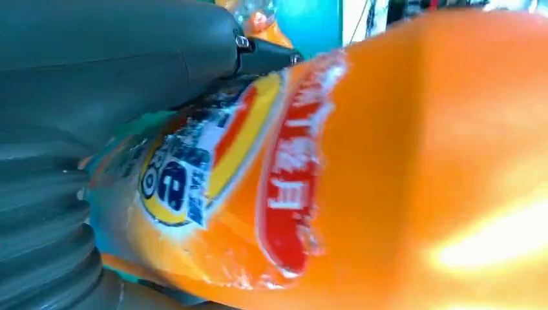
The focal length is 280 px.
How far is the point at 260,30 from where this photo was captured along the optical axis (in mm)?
379

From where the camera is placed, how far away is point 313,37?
63.8 cm

